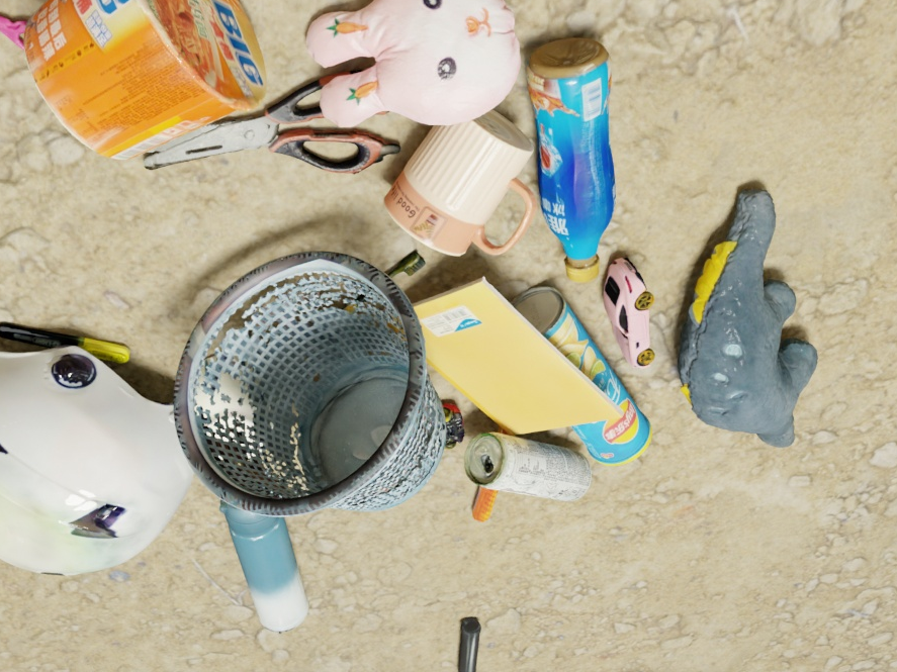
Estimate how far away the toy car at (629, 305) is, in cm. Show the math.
Opposite edges: (628, 258), (630, 364)
Actual size parallel to the image plane ≈ 10.2 cm
Size in the image = sqrt((630 - 628)^2 + (364 - 258)^2) = 106 px
Focal length ≈ 930 px
Depth = focal length * actual size / size in the image = 930 * 10.2 / 106 = 89.5 cm
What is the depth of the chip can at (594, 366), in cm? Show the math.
Opposite edges: (519, 293), (634, 459)
Actual size parallel to the image plane ≈ 20.2 cm
Size in the image = sqrt((634 - 519)^2 + (459 - 293)^2) = 202 px
Depth = focal length * actual size / size in the image = 930 * 20.2 / 202 = 93.0 cm
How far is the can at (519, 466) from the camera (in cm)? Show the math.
Opposite edges: (464, 455), (591, 481)
Actual size parallel to the image plane ≈ 13.7 cm
Size in the image = sqrt((591 - 464)^2 + (481 - 455)^2) = 130 px
Depth = focal length * actual size / size in the image = 930 * 13.7 / 130 = 98.0 cm
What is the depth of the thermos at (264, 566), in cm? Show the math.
Opposite edges: (242, 510), (284, 631)
Actual size parallel to the image plane ≈ 14.7 cm
Size in the image = sqrt((284 - 242)^2 + (631 - 510)^2) = 128 px
Depth = focal length * actual size / size in the image = 930 * 14.7 / 128 = 106.8 cm
